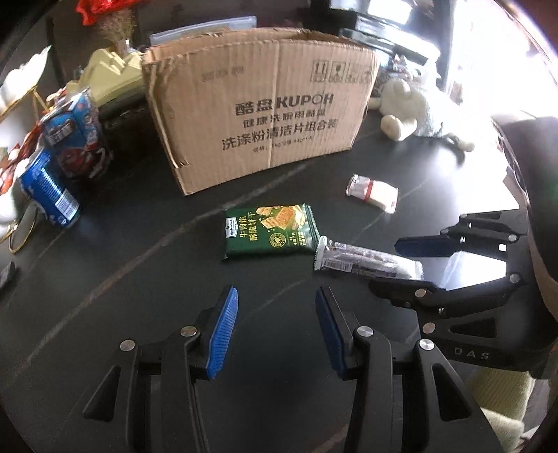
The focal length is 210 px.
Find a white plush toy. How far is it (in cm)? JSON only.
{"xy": [415, 108], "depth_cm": 28.6}
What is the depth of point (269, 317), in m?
0.161
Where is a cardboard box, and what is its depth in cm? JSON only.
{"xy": [257, 105], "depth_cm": 16.2}
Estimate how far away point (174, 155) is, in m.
0.167
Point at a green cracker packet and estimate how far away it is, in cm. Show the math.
Position in the image: (269, 232)
Endpoints: (225, 234), (317, 227)
Size in pixels = sqrt((317 - 225)**2 + (234 - 227)**2) = 92 px
Actual size ~ 8.6 cm
Distance from the camera = focal length * actual size / size in pixels = 210 * 8.6 / 92 = 19.6 cm
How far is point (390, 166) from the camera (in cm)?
26.8
